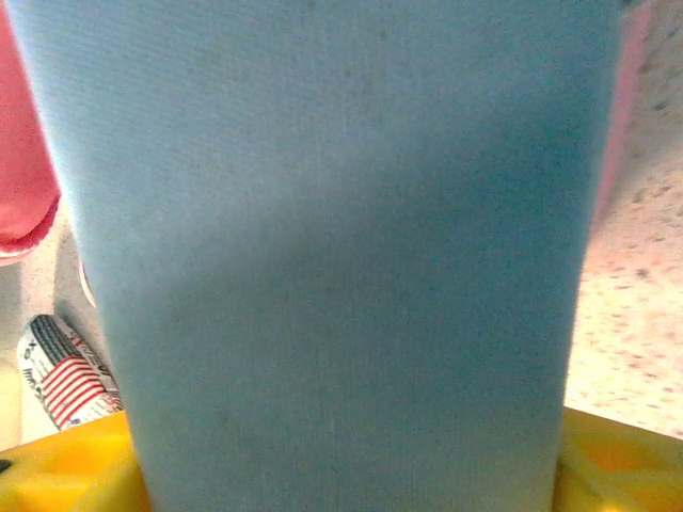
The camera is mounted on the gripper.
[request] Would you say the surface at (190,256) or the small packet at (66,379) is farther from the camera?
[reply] small packet at (66,379)
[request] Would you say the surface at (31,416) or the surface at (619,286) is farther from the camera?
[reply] surface at (31,416)
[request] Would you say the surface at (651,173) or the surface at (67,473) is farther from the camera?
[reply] surface at (651,173)
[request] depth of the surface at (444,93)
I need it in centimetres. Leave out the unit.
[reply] 4.8
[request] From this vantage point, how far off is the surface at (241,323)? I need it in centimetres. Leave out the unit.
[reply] 5.4
